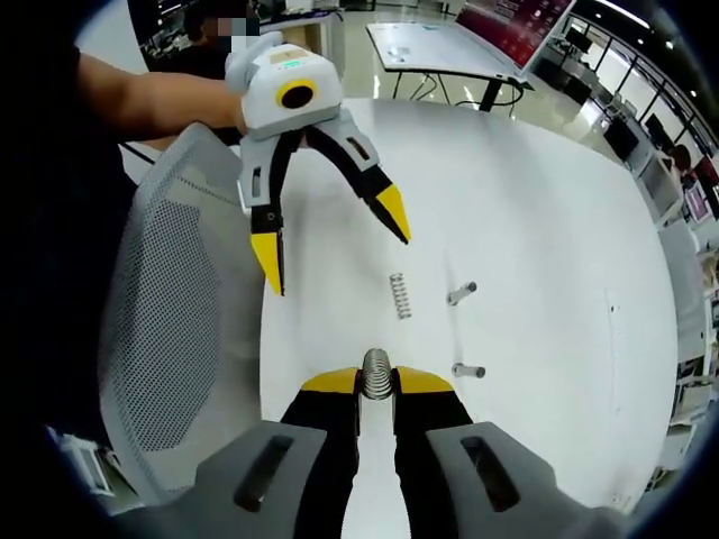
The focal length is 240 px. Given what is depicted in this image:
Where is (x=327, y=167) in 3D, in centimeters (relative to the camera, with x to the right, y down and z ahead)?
(-6.5, -15.2, 34.6)

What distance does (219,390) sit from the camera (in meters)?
0.224

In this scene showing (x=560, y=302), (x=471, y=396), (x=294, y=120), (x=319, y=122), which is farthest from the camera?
(x=560, y=302)

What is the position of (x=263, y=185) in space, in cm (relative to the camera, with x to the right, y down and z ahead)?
(-8.0, -6.0, 16.2)

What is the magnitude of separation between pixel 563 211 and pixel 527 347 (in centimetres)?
28.0

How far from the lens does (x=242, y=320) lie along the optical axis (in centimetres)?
30.0

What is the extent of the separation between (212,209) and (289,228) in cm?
10.9

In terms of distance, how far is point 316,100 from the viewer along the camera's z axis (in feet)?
0.453

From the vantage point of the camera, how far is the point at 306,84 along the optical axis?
119 millimetres

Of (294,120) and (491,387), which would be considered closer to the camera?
(294,120)

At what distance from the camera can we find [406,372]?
108 millimetres

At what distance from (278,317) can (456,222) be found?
263 mm

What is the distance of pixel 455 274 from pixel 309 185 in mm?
239

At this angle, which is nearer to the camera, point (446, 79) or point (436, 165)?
point (436, 165)

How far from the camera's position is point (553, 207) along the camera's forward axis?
33.9 centimetres

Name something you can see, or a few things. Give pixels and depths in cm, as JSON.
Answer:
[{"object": "held spring", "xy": [379, 374], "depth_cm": 11.7}]

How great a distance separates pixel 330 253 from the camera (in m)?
0.293

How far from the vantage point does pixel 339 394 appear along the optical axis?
8.4 cm
